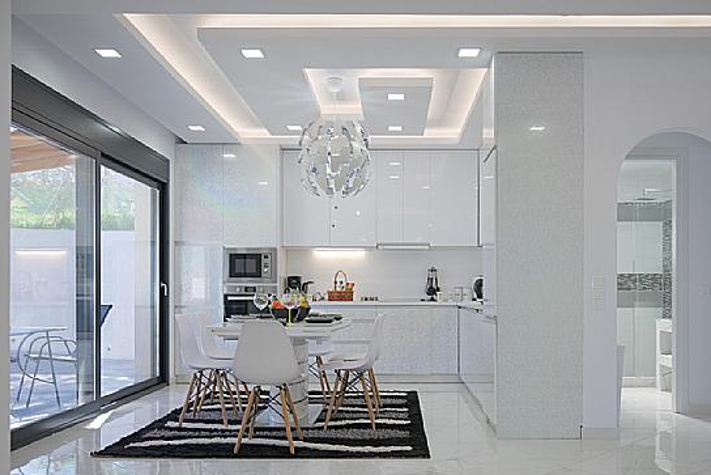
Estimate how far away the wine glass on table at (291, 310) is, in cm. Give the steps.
Endpoints: (289, 292), (294, 322)
True size ≈ 22.8 cm
Apparent size = √((294 - 289)² + (322 - 292)²) = 30 px
Focal length ≈ 810 px
Distance = focal length × true size / apparent size = 810 × 22.8 / 30 = 615.6 cm
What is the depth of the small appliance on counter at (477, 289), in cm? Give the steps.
Endpoints: (478, 275), (478, 301)
True size ≈ 30.1 cm
Apparent size = 301 - 275 = 26 px
Distance = focal length × true size / apparent size = 810 × 30.1 / 26 = 937.7 cm
